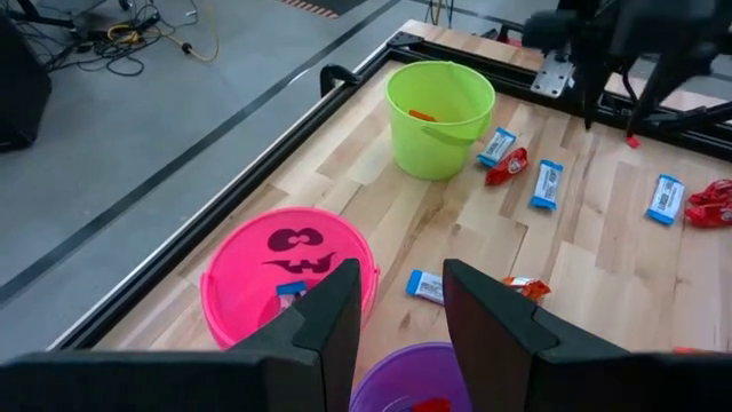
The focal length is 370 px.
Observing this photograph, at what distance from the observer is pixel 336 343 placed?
6.8cm

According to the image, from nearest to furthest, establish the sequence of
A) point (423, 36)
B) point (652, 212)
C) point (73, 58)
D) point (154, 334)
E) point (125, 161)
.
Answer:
point (154, 334) < point (652, 212) < point (423, 36) < point (125, 161) < point (73, 58)

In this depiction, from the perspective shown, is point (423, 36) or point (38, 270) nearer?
point (423, 36)

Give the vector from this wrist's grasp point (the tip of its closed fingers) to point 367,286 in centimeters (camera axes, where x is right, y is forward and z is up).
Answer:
(-1.1, 20.8, -4.7)

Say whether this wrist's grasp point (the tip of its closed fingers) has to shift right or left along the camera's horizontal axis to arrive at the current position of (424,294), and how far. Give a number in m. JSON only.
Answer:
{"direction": "right", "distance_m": 0.053}

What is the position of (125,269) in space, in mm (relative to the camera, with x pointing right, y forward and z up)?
(-950, 1430, -234)

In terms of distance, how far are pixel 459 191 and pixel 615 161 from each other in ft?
0.86

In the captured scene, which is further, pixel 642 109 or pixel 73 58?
pixel 73 58

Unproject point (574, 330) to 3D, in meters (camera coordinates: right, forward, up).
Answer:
(0.036, 0.065, -0.021)

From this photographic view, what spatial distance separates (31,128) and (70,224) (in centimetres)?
76.5

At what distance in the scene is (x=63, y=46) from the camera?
246.8 cm

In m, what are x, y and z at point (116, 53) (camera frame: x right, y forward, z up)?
(-1.689, 2.444, 1.042)

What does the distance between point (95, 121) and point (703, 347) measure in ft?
8.31

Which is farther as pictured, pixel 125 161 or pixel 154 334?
pixel 125 161

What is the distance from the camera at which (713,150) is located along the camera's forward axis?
22.59 inches

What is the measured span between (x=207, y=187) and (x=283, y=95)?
746mm

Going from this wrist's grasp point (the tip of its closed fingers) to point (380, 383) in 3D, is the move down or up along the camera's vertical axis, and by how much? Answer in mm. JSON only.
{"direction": "down", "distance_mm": 115}

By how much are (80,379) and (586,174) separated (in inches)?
24.89

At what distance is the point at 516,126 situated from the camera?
624mm

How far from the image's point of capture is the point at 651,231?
48.9 cm

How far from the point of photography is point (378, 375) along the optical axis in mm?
273

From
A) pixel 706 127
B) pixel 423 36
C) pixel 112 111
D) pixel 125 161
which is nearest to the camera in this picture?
pixel 706 127

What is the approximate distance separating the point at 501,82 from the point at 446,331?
48.6 centimetres

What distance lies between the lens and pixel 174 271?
45.0 centimetres

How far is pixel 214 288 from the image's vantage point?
324mm

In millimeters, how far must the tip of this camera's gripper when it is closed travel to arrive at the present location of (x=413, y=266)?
352

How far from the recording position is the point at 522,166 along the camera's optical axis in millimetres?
547
